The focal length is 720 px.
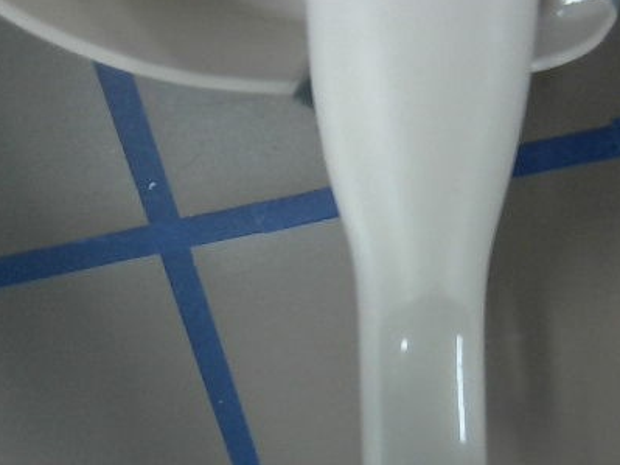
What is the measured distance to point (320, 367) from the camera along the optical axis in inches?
9.51

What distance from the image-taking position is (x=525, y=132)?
8.17 inches

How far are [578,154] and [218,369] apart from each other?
13.6 centimetres

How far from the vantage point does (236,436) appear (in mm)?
255

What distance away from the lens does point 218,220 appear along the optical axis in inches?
8.89

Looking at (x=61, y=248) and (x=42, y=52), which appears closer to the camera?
(x=42, y=52)

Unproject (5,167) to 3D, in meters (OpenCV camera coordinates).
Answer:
(-0.091, -0.019, 0.226)

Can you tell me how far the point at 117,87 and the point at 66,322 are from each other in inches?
3.19

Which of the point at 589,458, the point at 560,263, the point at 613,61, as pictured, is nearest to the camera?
the point at 613,61

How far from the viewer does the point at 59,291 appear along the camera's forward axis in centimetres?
24.0

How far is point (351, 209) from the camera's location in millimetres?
114

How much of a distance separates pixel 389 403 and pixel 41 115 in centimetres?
15.2

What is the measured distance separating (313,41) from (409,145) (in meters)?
0.02

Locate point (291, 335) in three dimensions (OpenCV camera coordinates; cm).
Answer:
(-0.6, 3.4, 23.8)

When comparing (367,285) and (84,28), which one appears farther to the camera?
(84,28)

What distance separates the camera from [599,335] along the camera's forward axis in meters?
0.23

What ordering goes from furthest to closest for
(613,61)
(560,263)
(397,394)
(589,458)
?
1. (589,458)
2. (560,263)
3. (613,61)
4. (397,394)

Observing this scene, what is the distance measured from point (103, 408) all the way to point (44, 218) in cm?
7.0

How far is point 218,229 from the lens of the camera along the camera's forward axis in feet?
0.74

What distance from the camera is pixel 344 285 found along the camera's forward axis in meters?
0.23

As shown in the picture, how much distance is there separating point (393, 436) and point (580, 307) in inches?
5.30

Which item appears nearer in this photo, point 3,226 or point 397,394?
point 397,394

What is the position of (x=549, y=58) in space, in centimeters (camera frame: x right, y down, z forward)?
(5.6, -4.1, 16.5)
